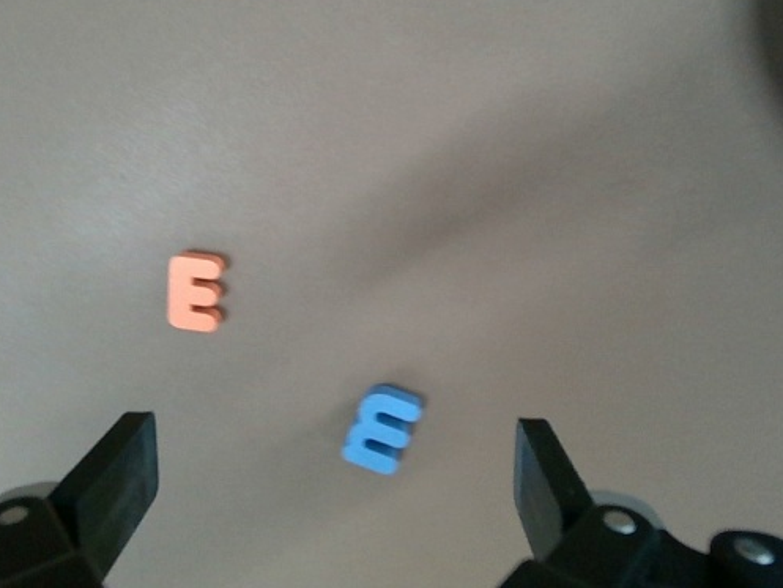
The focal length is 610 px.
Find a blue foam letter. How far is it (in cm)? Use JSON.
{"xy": [385, 427], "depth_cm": 25.8}
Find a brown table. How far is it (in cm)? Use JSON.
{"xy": [418, 68], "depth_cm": 22.9}
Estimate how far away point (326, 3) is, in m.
0.23
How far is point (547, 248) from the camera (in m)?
0.24
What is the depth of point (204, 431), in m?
0.27
